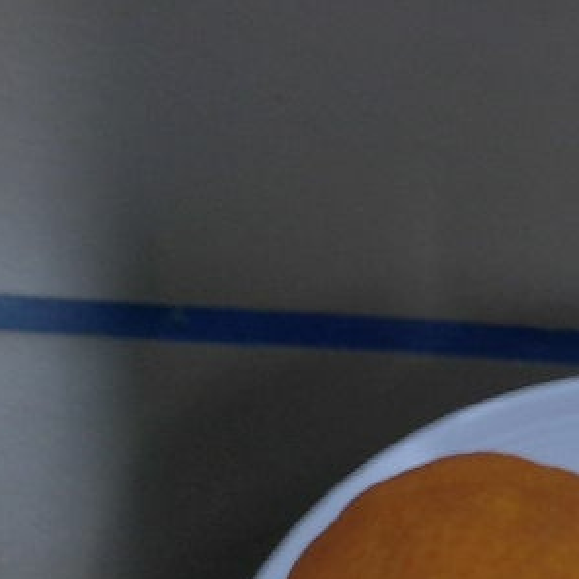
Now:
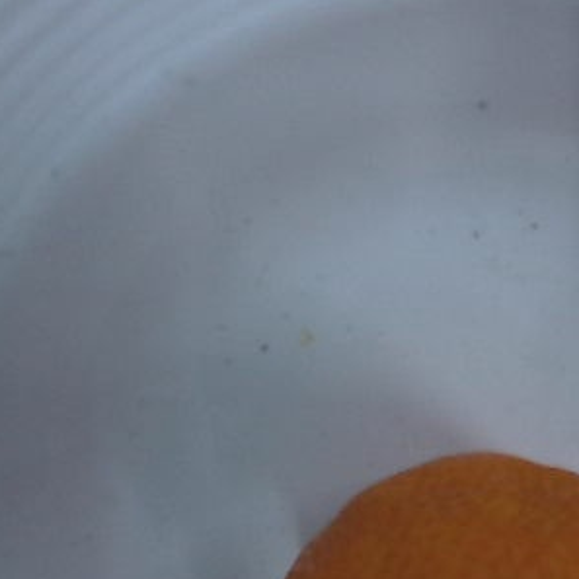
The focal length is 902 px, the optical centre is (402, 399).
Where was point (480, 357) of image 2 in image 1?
hidden
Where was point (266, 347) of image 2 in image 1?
hidden
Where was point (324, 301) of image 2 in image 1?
hidden
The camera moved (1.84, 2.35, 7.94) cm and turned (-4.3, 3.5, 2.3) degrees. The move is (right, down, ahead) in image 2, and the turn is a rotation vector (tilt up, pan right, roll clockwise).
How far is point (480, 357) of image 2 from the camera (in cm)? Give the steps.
Match in image 1: hidden, so can't triangulate
Estimated depth ≈ 17.3 cm
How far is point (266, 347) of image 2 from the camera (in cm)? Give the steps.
Match in image 1: hidden, so can't triangulate
Estimated depth ≈ 16.6 cm
